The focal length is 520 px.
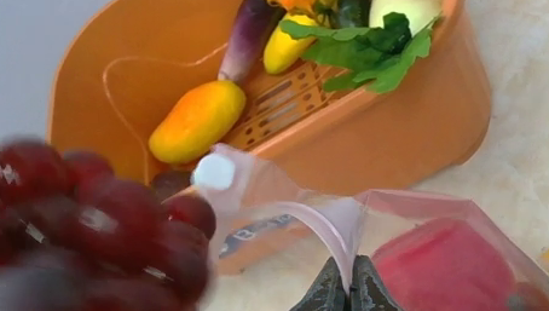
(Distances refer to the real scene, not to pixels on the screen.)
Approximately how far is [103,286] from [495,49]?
0.448 metres

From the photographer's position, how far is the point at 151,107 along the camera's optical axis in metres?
0.629

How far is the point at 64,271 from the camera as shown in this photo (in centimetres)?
11.2

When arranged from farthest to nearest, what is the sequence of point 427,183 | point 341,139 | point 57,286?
point 427,183 > point 341,139 > point 57,286

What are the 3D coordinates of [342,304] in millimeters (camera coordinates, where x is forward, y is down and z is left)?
(105, 31, -14)

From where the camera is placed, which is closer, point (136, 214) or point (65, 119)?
point (136, 214)

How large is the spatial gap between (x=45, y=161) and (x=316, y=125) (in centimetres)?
22.0

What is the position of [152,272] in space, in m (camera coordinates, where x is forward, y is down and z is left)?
(0.126, 0.027, 0.028)

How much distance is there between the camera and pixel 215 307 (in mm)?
533

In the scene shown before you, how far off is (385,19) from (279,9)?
23.9 cm

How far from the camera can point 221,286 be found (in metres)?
0.540

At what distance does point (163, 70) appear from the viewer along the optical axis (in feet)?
2.040

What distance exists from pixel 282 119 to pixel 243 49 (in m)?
0.083

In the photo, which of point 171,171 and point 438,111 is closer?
point 438,111

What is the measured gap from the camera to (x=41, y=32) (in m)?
0.700

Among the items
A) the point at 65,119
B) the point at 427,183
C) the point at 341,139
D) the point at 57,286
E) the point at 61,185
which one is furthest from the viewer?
the point at 65,119

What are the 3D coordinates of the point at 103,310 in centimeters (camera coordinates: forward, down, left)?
(11.0, 3.1, 3.4)

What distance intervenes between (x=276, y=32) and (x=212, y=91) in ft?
0.311

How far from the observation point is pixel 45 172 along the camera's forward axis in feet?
0.412

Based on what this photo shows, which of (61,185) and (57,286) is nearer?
(57,286)

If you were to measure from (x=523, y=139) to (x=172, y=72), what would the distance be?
1.287ft

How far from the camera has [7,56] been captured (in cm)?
68.3

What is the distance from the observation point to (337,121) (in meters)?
0.329
